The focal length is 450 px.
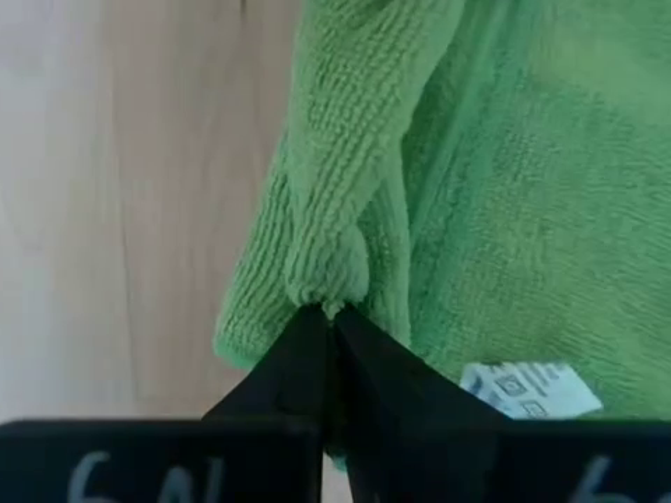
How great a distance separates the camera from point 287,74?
0.437 feet

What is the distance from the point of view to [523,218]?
5.12 inches

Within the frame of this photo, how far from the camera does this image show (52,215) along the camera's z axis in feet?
0.443

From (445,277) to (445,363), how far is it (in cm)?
2.3

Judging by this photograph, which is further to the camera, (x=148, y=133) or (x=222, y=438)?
(x=148, y=133)

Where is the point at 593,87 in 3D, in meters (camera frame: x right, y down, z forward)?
(0.071, -0.045, 0.132)

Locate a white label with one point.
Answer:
(530,391)

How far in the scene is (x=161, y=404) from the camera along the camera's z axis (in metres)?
0.131

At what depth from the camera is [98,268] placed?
0.438 ft

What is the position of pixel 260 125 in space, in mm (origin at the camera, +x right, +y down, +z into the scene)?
(-22, -38, 133)

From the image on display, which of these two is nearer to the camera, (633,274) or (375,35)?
(375,35)

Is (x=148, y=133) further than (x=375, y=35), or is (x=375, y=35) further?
(x=148, y=133)

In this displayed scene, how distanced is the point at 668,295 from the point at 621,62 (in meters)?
0.067

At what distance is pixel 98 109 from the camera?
136mm

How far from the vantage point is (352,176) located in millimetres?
105

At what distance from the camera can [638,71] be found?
13.3 cm

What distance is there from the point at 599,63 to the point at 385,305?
92mm

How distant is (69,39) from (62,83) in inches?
0.56
